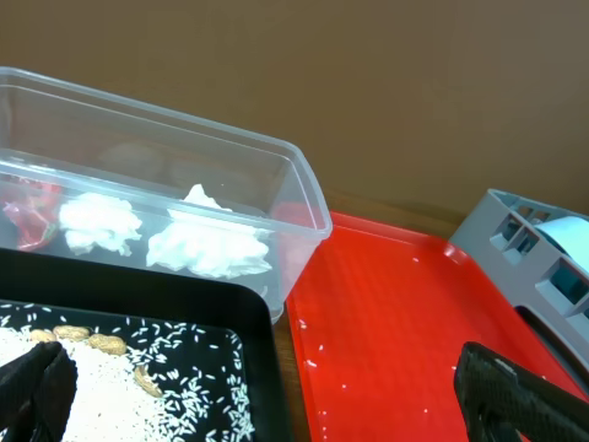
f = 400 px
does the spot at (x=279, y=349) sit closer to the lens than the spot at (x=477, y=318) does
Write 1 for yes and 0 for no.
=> 1
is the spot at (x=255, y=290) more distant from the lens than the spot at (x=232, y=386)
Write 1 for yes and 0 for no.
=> 1
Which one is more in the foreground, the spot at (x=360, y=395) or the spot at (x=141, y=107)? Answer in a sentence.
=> The spot at (x=360, y=395) sits closer.
